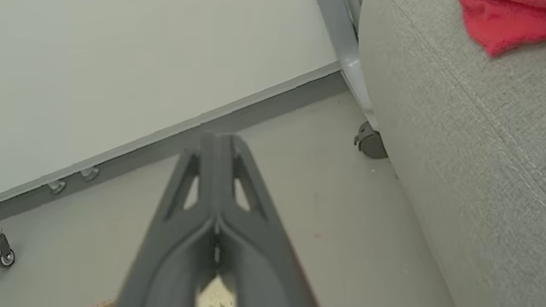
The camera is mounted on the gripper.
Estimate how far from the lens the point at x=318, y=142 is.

0.865 metres

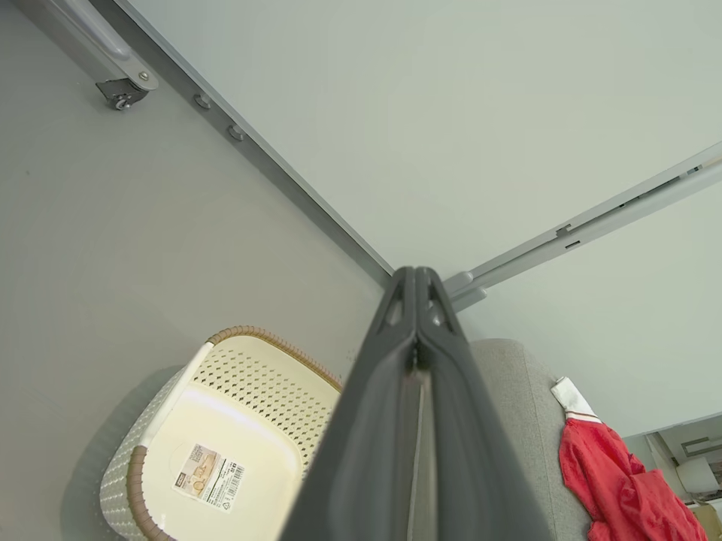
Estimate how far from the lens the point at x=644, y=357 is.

0.993 metres

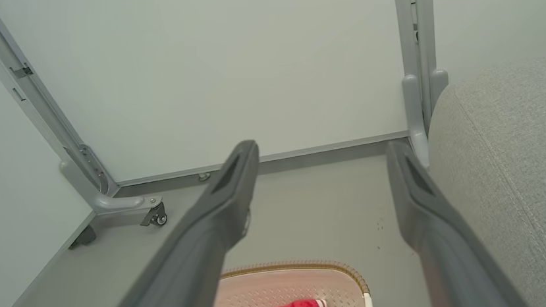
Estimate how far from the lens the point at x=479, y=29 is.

0.652 metres

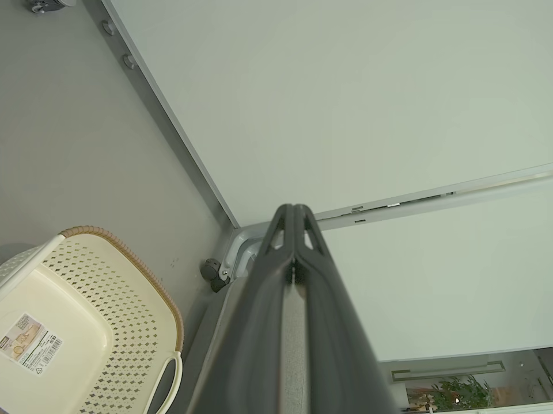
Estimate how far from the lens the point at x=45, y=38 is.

0.539 metres

